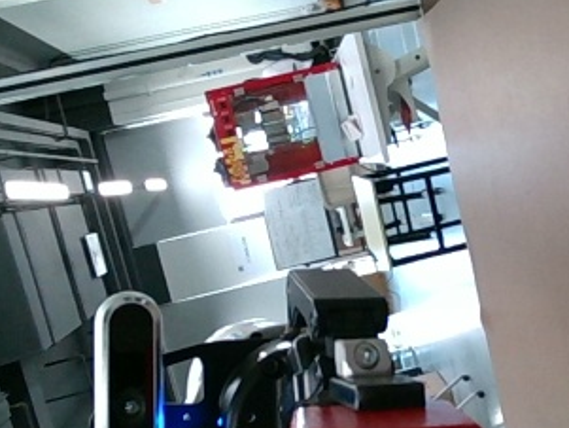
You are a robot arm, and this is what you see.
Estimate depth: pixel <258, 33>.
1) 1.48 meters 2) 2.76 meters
1) 1.48 meters

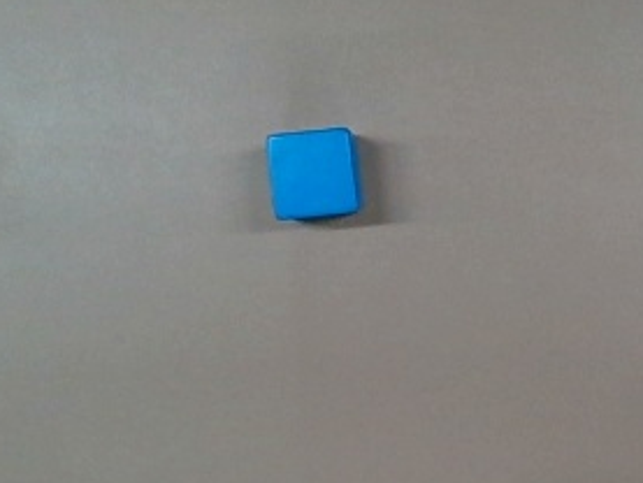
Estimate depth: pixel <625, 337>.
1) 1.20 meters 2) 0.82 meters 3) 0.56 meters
3) 0.56 meters

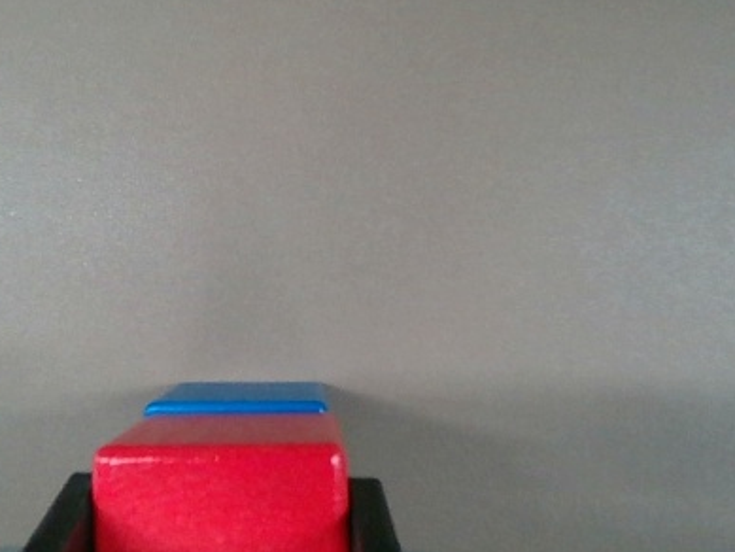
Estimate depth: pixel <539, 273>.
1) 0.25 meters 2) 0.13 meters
1) 0.25 meters

